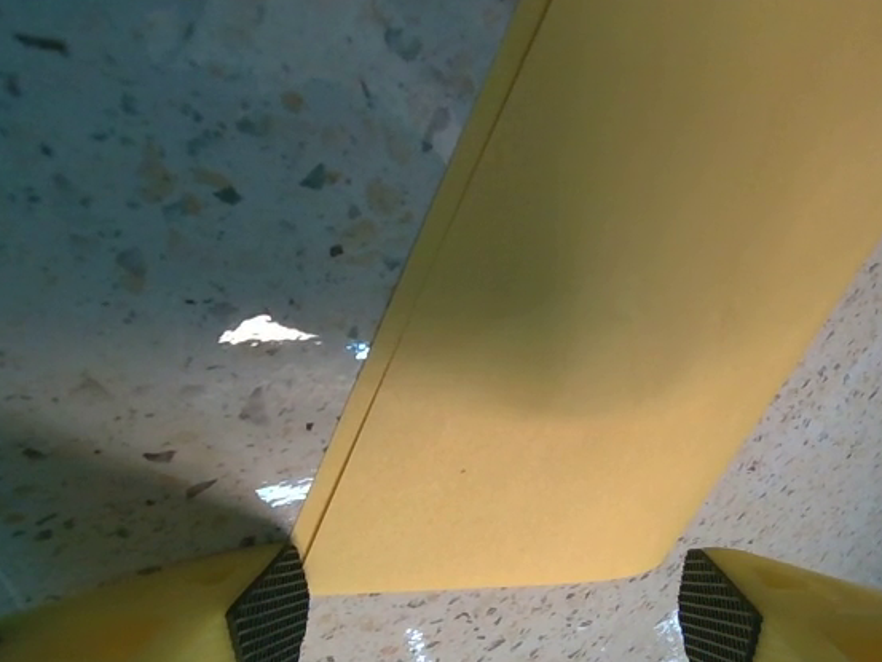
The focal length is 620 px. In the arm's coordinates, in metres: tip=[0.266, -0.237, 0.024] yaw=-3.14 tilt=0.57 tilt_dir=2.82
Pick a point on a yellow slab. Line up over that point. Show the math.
Yellow slab: pixel (688, 155)
Going straight down, the gripper lands at: (446, 503)
Offset right in the image ≈ 0.040 m
Offset up in the image ≈ 0.052 m
Image right, in the arm's axes = (cos(yaw), sin(yaw)) = (cos(-3.14), sin(-3.14)) = (-1.000, -0.002)
Image up, in the arm's axes = (-sin(yaw), cos(yaw)) = (0.002, -1.000)
Move = offset right × image right + offset up × image up = 0.040 × (-1.000, -0.002) + 0.052 × (0.002, -1.000) = (-0.040, -0.052) m
New position = tip + move = (0.266, -0.237) + (-0.040, -0.052) = (0.226, -0.289) m
Distance to move = √((-0.040)² + (-0.052)²) = 0.066 m
Lined up before the move (within 0.02 m)? 0.066 ≥ 0.02, so no
